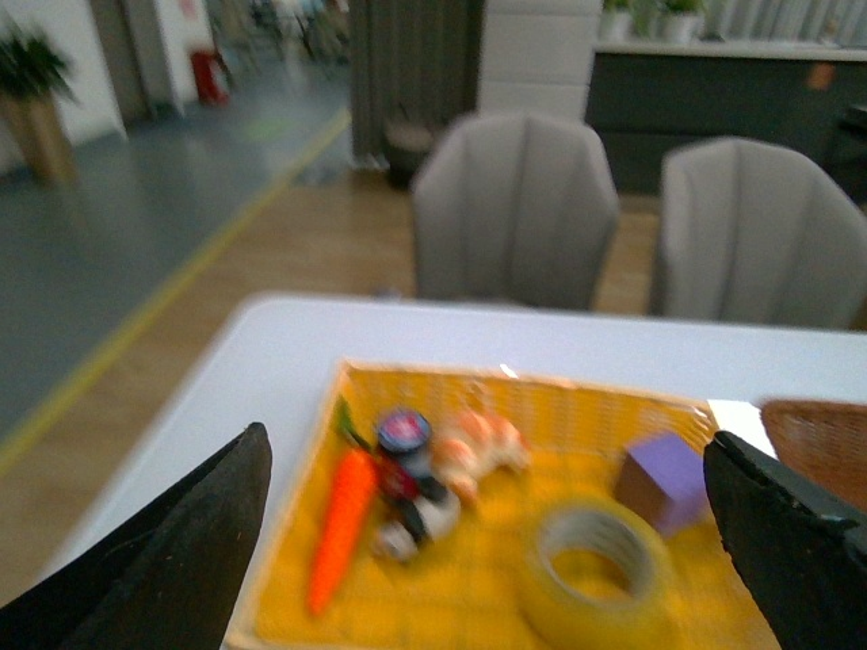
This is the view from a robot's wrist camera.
With depth held fixed, what translation aligns the gripper with the tape at x=596, y=576? Measure in millimeters. Digits only. Positive means right and up. +116, -295
Robot self-check: advance 400 mm in gripper direction; still short of the tape at x=596, y=576? No.
